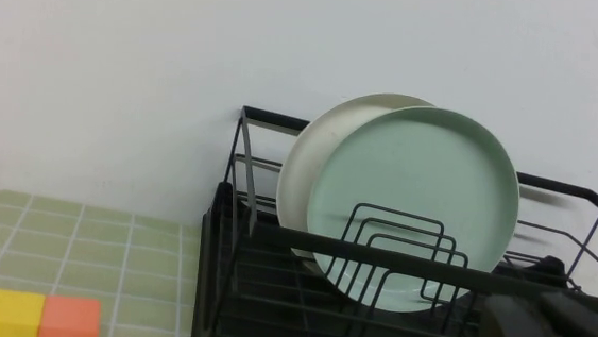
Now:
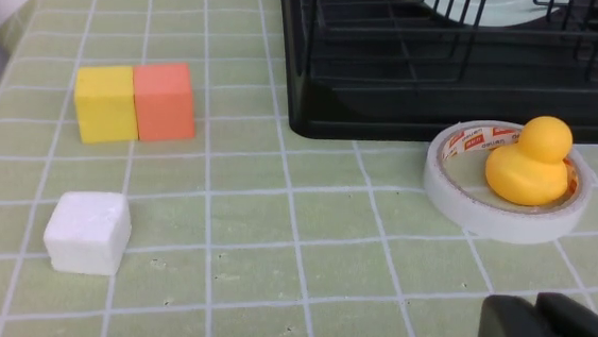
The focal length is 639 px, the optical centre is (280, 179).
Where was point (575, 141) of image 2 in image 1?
out of view
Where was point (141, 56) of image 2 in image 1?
[54, 281]
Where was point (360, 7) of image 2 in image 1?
[271, 271]
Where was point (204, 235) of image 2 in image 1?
out of view
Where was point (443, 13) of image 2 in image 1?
[343, 291]
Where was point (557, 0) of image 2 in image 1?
[440, 297]
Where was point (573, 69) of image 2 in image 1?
out of view
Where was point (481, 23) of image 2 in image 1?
[377, 306]
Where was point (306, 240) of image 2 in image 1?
out of view
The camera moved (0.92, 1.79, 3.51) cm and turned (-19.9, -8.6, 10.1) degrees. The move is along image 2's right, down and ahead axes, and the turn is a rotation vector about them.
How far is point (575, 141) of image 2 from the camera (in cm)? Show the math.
Match in image 1: out of view, so can't triangulate
Depth: about 45.6 cm
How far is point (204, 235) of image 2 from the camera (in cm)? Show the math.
Match in image 1: out of view, so can't triangulate
Depth: about 36.9 cm
